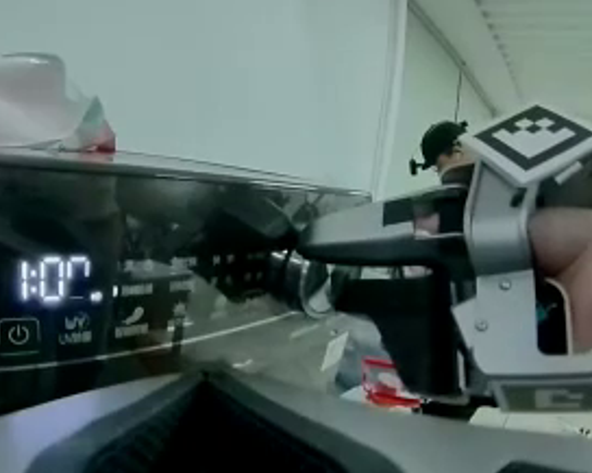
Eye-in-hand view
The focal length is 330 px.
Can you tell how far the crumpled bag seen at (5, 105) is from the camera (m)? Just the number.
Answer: 0.177
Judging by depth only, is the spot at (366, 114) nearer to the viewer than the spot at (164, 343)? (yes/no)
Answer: No
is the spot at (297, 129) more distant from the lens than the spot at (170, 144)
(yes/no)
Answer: Yes
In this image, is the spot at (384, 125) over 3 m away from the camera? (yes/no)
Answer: No
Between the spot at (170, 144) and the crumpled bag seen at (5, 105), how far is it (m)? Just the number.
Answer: 0.994
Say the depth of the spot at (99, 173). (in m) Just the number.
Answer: 0.124
